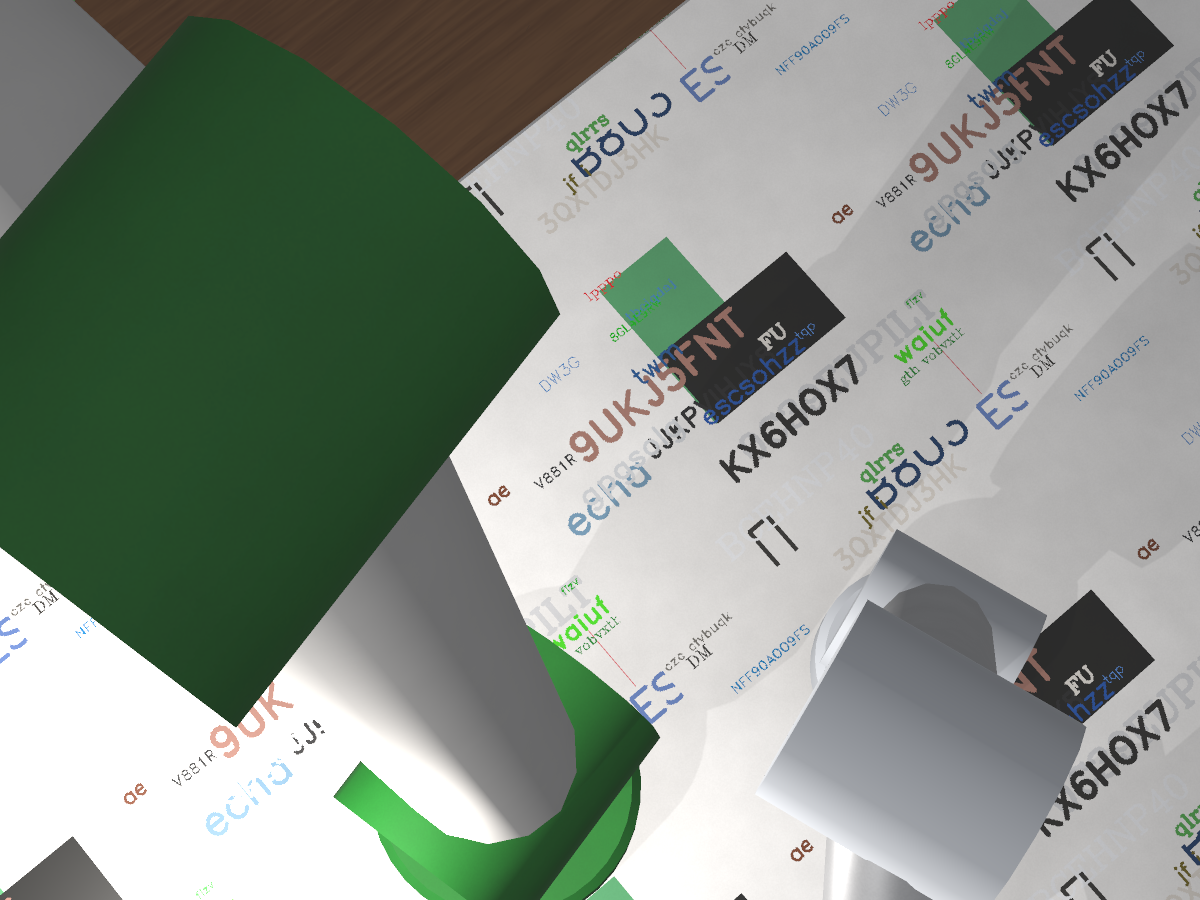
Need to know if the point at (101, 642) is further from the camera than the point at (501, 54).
nope
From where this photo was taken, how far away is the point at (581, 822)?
about 0.940 m
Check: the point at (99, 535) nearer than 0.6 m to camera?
yep
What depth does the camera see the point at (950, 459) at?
about 1.115 m
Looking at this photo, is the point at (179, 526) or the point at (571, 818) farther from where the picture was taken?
the point at (571, 818)
